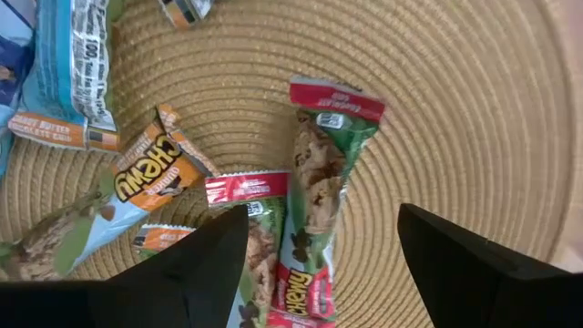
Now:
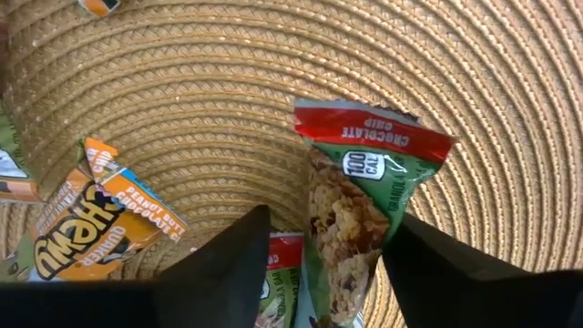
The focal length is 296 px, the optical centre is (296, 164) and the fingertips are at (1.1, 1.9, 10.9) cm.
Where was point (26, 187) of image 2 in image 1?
[114, 138]
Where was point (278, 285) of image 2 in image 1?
[269, 206]
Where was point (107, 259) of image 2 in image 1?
[164, 191]
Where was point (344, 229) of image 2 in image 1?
[316, 161]
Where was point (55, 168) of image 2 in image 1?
[127, 129]
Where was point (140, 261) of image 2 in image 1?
[177, 206]
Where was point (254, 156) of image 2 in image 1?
[270, 126]
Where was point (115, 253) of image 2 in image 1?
[169, 188]
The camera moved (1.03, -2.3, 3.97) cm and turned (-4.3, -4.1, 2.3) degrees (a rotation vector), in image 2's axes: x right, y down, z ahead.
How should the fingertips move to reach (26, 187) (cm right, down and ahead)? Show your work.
In image 1: (114, 138)
Lens distortion: small
Without the rotation = (114, 138) rotated by (4.3, 4.1, -2.3) degrees = (139, 124)
Shift in x = 139 − 26 = 113 px
Pixels from centre = 139 − 296 = -157 px
Depth = (focal length × move right − pixels from centre × move ahead) / shift = (296 × 1.03 − (-157) × 3.97) / 113 = (304.88 − (-623.29)) / 113 = 928.17 / 113 = 8.2 cm
Right of the camera = (x − centre x) × depth / focal length = (26 − 296) × 8.2 / 296 = -7.5 cm
Down from the camera = (y − centre y) × depth / focal length = (187 − 164) × 8.2 / 296 = 0.6 cm
Offset = (right, down, depth) − fingertips = (-7.5, 0.6, 8.2) − (1.1, 1.9, 10.9) = (-8.6, -1.3, -2.7) cm
Between the fingers? no
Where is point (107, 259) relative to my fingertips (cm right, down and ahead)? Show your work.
In image 1: (164, 191)
Lens distortion: small
Without the rotation = (164, 191) rotated by (4.3, 4.1, -2.3) degrees = (190, 173)
Shift in y = 173 − 259 = -86 px
Pixels from centre = 173 − 164 = 9 px
Depth = (focal length × move down − pixels from centre × move ahead) / shift = (296 × (-2.3) − 9 × 3.97) / (-86) = (-680.8 − 35.73) / (-86) = -716.53 / (-86) = 8.3 cm
Right of the camera = (x − centre x) × depth / focal length = (107 − 296) × 8.3 / 296 = -5.3 cm
Down from the camera = (y − centre y) × depth / focal length = (259 − 164) × 8.3 / 296 = 2.7 cm
Offset = (right, down, depth) − fingertips = (-5.3, 2.7, 8.3) − (1.1, 1.9, 10.9) = (-6.4, 0.8, -2.6) cm
Between the fingers? no
